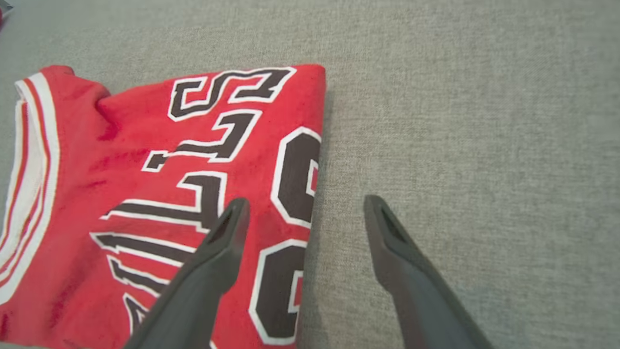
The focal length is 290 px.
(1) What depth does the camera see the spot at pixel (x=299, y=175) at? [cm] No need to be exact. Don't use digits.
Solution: twelve centimetres
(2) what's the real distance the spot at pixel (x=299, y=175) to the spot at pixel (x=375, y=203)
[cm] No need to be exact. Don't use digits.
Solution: three centimetres
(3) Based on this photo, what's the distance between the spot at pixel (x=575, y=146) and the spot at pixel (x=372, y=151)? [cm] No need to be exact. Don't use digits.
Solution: eight centimetres
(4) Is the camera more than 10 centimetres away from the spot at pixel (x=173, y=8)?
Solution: yes
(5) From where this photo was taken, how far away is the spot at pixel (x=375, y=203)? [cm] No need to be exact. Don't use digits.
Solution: ten centimetres
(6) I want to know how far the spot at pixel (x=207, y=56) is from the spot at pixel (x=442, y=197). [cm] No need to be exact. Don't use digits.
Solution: seventeen centimetres
